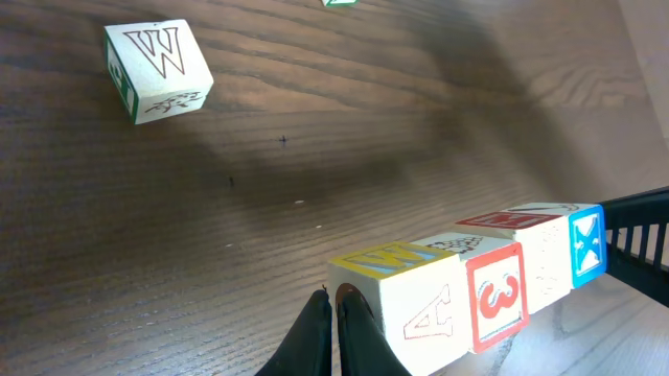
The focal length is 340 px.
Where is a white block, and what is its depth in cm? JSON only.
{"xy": [157, 64], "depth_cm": 13.0}
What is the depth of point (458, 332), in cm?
9.7
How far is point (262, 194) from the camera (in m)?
0.176
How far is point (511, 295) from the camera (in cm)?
11.0
